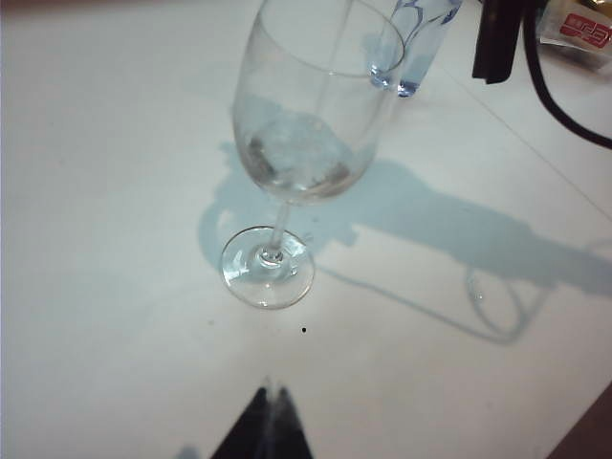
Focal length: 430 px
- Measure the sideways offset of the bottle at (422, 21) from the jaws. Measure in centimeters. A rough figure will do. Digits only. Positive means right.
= 11
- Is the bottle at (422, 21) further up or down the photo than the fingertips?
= up
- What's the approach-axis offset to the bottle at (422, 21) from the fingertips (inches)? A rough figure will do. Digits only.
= 17
